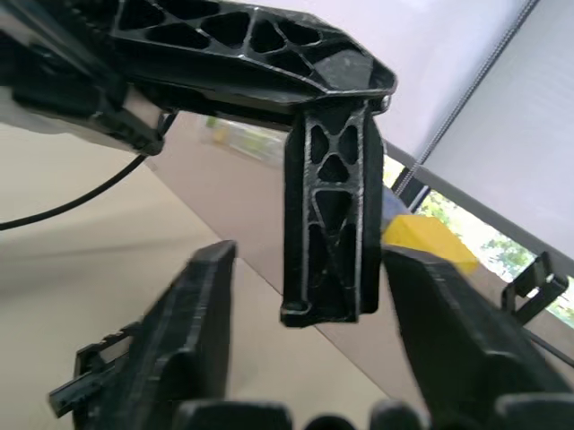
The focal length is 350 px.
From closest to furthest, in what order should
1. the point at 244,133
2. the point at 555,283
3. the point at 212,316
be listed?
the point at 212,316
the point at 555,283
the point at 244,133

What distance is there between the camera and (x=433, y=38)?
0.755 meters

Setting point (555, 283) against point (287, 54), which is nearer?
point (287, 54)

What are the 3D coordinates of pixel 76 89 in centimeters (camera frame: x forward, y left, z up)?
(8.5, 5.1, 3.0)

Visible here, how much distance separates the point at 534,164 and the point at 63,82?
844mm

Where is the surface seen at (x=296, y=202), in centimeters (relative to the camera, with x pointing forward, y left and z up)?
(9.1, -0.3, 0.3)

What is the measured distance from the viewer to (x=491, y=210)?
0.759 meters

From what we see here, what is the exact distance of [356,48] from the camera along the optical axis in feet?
0.301

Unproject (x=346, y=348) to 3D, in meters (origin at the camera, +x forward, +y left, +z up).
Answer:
(0.320, -0.056, -0.125)

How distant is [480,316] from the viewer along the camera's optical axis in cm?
6.4

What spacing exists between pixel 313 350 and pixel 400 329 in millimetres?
237

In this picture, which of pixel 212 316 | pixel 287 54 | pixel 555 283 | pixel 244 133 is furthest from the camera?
pixel 244 133

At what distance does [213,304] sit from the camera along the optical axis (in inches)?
2.76

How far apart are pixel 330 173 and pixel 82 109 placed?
0.209 feet

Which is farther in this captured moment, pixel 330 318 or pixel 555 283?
pixel 555 283

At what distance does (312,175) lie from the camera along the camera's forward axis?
90mm

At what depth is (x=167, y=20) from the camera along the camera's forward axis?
0.088m

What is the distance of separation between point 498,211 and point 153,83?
83.0cm

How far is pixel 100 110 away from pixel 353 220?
0.069 meters

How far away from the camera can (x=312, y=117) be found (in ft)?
0.296

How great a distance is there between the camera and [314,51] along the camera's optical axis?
89 mm

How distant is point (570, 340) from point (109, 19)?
1.966ft

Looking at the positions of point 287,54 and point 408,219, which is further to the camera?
point 408,219
